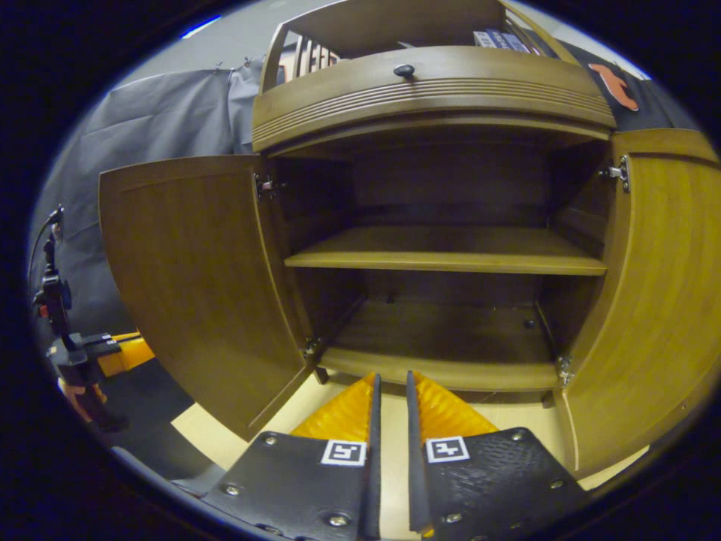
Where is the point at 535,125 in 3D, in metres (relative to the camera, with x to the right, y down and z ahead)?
(0.209, -0.210, 0.187)

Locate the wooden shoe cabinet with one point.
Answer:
(433, 91)

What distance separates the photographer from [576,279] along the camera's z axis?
32.8 centimetres

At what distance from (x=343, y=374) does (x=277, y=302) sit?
12.03 inches

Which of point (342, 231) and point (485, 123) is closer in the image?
point (485, 123)

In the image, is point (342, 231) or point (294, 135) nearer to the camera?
point (294, 135)

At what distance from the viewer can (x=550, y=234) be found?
1.325 ft

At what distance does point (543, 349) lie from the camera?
421 millimetres

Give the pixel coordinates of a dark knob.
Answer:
(402,71)

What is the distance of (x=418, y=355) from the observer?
0.500 metres

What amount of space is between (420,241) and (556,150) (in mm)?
435

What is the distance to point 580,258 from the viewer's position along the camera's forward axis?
25.0cm

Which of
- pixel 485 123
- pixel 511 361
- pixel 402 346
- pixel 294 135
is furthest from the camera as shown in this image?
pixel 402 346

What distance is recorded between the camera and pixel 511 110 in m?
0.190

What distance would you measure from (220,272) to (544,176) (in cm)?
75.8

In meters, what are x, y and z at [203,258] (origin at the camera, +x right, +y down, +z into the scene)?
(-0.220, -0.019, 0.284)

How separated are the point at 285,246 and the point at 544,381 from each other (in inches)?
23.32

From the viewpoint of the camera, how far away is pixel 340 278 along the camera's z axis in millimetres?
645

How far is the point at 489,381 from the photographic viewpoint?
14.59 inches
